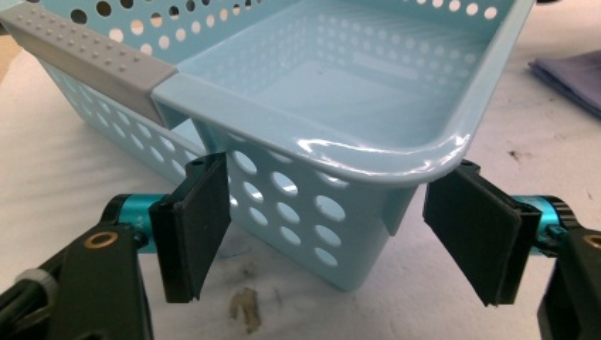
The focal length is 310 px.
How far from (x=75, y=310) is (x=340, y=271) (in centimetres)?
8.1

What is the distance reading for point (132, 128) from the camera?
0.14 m

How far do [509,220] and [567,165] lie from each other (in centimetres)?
14.9

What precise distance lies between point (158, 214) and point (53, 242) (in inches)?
4.25

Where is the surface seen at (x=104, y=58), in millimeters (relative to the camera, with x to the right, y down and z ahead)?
(-61, -35, 95)

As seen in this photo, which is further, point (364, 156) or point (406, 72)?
point (406, 72)

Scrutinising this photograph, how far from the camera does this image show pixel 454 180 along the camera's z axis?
0.275 ft

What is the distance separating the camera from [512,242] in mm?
67

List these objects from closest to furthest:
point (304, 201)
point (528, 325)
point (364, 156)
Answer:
point (364, 156)
point (304, 201)
point (528, 325)

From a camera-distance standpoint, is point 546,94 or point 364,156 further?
point 546,94

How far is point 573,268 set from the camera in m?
0.06

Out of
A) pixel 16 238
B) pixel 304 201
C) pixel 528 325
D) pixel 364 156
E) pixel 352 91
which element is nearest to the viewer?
pixel 364 156

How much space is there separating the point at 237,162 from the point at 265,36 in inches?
8.50

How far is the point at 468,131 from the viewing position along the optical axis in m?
0.07

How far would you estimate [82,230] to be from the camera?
14.0 centimetres

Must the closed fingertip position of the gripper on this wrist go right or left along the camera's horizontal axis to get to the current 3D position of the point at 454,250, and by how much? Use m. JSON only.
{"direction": "right", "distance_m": 0.033}

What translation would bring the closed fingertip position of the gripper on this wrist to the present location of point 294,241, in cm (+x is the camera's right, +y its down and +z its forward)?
(-1.2, 1.9, -0.5)

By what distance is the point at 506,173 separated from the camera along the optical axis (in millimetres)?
166

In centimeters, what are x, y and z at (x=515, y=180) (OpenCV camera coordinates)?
(11.5, 0.6, 16.2)

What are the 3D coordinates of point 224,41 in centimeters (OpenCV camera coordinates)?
(-6.5, -11.1, 26.7)

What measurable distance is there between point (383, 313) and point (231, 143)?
8.6 centimetres

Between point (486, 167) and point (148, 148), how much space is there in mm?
178

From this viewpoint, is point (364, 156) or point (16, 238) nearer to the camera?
point (364, 156)

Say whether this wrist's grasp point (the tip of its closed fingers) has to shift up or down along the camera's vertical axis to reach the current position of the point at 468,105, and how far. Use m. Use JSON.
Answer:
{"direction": "up", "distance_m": 0.023}

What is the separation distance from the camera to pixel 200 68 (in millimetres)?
239

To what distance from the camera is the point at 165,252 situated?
69 millimetres

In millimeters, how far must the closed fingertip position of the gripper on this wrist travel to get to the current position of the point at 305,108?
104
